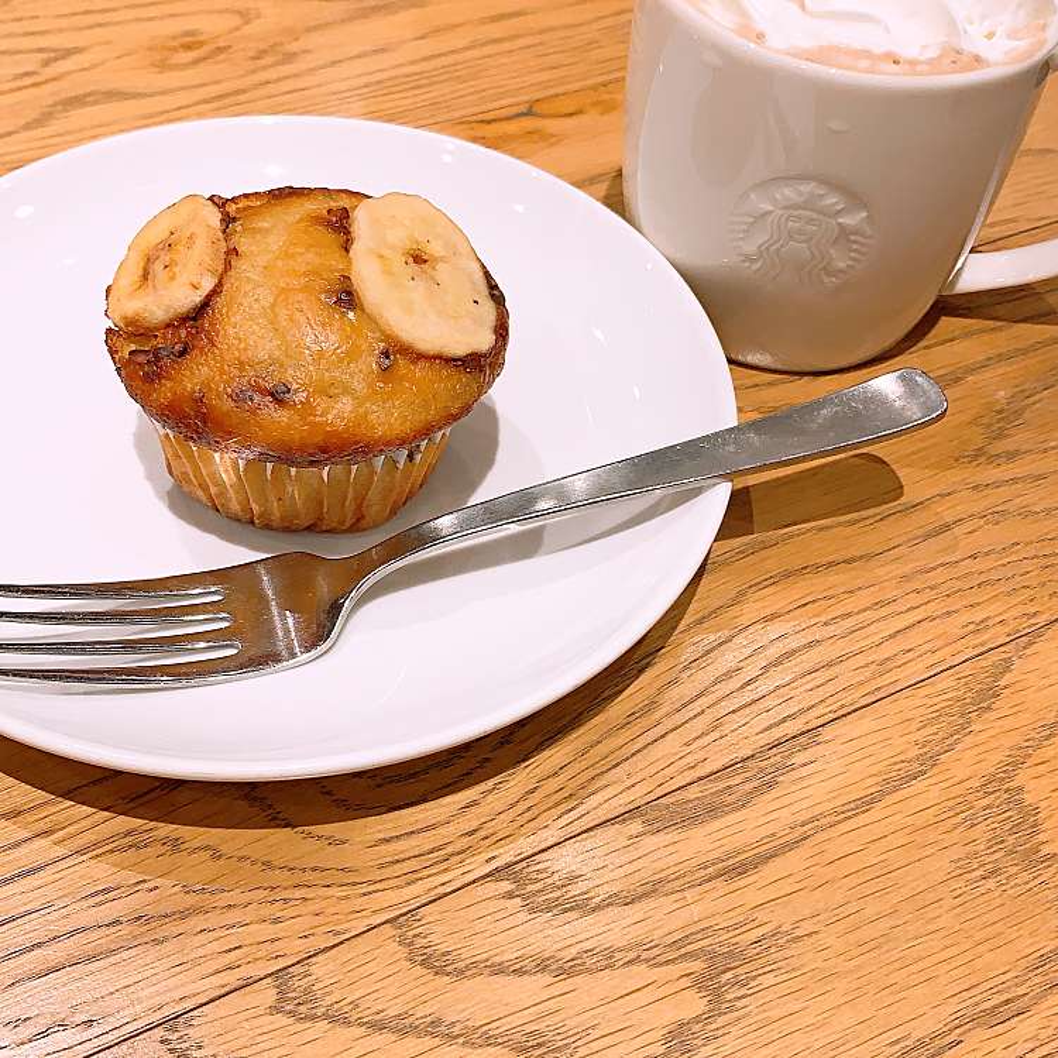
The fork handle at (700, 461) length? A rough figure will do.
5 inches
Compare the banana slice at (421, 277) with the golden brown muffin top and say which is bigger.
The golden brown muffin top
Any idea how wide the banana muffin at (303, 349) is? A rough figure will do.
3 inches
